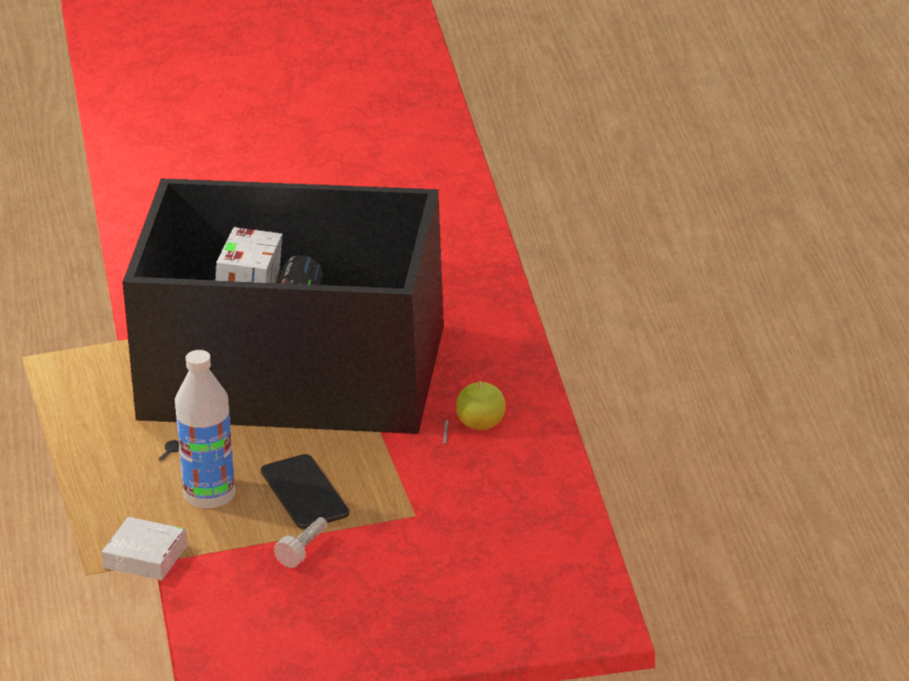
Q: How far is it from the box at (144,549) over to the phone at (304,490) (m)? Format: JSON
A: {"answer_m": 0.24}
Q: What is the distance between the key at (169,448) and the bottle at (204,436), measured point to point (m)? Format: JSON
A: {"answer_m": 0.18}
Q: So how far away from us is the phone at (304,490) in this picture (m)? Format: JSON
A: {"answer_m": 4.78}
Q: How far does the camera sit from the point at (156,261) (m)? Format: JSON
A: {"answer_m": 4.96}
